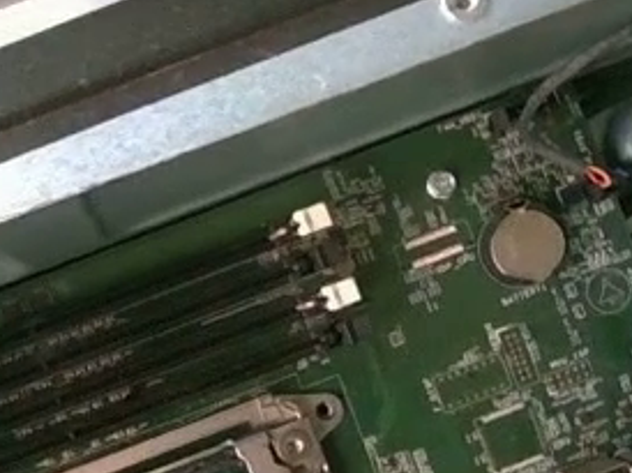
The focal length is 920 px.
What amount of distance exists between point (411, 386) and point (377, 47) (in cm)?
16.3

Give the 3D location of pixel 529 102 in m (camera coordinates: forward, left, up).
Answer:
(0.245, -0.052, 0.033)

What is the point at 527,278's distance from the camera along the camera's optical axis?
0.855 ft

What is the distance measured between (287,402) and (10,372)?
0.076 meters

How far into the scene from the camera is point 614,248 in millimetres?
272

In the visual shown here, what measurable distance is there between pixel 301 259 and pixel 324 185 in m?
0.027

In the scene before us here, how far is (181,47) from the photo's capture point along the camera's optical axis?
10.4 cm

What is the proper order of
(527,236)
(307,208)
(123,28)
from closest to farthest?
(123,28)
(307,208)
(527,236)

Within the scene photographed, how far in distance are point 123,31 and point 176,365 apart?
15.5cm

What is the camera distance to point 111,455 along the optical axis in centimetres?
24.0

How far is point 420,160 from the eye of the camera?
265 mm

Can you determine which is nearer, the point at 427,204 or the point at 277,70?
the point at 277,70

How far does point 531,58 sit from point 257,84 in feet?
0.468

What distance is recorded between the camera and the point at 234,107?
0.347ft

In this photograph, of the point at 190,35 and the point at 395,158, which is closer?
the point at 190,35

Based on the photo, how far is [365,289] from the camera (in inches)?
10.17

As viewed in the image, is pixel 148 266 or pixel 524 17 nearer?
pixel 524 17

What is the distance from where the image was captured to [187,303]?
24.8 centimetres

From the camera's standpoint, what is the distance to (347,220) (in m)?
0.260

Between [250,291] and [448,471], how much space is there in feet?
0.243

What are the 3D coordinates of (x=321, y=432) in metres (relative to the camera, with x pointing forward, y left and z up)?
(0.251, -0.001, -0.054)

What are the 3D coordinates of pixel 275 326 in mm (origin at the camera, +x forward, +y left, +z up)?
(250, 11, -25)

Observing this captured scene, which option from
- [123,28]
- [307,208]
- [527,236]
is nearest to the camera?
[123,28]
